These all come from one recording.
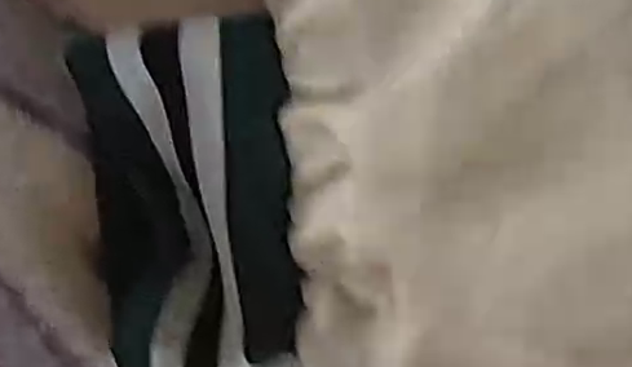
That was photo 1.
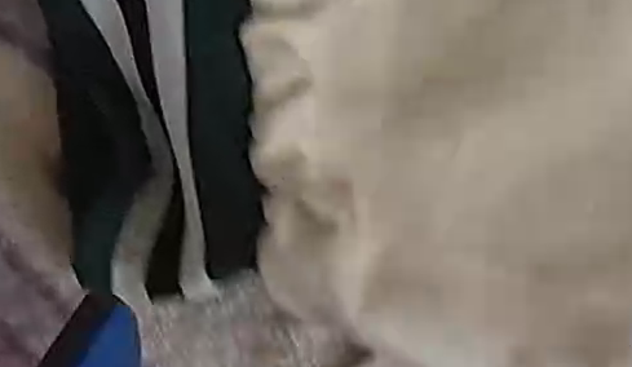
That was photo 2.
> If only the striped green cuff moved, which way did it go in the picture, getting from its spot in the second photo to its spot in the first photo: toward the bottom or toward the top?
toward the bottom
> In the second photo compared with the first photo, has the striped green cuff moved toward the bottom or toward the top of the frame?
toward the top
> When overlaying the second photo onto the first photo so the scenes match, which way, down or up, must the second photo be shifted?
down
